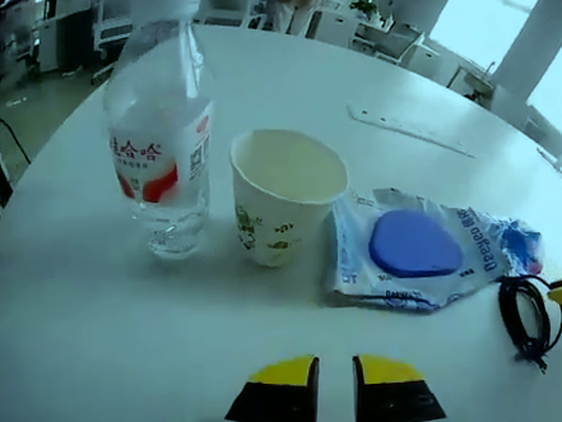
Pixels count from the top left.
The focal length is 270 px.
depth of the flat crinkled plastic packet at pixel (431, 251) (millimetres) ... 223
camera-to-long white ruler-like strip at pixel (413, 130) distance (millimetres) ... 434
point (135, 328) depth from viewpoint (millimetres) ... 149
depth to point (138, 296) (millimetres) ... 164
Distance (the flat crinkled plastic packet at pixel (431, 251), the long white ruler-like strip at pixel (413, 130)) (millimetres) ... 300
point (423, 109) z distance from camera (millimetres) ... 559
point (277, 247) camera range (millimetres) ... 174
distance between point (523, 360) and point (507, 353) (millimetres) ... 30
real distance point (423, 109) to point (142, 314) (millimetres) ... 676
